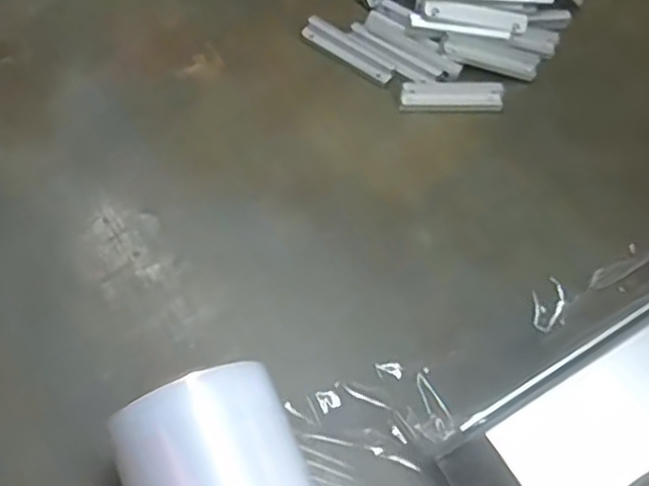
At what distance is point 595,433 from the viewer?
464 mm

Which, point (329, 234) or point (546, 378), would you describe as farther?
point (329, 234)

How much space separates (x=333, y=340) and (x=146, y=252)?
0.564 ft

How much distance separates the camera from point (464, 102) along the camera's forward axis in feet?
2.23

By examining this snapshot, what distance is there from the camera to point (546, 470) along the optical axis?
1.481 ft

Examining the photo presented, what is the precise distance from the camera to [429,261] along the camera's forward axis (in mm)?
612

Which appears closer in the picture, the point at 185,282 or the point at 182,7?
the point at 185,282

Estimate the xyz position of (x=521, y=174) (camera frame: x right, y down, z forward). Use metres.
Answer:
(0.180, -0.063, 0.660)

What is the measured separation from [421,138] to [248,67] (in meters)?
0.18

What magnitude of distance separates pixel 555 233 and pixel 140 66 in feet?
1.35

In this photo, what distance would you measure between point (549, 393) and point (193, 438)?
0.765 feet

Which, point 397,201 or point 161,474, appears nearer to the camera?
point 161,474

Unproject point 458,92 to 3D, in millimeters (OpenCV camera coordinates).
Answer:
(127, -144, 683)

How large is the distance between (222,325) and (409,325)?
153 mm

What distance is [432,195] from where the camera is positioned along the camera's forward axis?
2.104 ft

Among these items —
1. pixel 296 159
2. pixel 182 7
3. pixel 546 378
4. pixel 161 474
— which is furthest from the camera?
pixel 182 7

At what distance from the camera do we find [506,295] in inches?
23.72

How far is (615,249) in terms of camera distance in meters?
0.63

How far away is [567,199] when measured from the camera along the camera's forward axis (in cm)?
65.4

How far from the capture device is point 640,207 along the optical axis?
25.96 inches

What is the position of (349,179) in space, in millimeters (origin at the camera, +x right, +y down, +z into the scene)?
(22, -57, 634)

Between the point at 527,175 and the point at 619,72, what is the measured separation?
19.3 cm

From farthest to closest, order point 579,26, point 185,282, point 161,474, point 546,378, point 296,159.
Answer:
1. point 579,26
2. point 296,159
3. point 185,282
4. point 546,378
5. point 161,474
